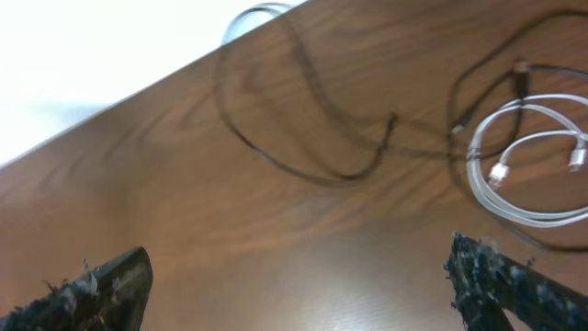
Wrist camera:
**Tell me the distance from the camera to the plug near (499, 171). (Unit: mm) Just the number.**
348

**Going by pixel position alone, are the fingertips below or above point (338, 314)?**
above

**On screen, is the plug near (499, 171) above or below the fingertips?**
above

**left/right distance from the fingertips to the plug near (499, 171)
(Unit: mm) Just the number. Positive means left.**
-243

